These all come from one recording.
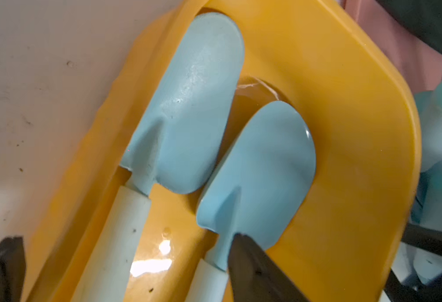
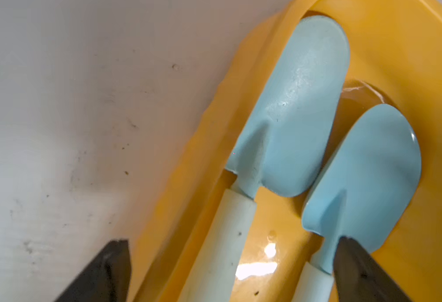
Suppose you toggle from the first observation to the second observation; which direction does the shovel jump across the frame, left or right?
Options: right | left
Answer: right
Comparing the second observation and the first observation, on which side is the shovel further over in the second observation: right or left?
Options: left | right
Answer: right
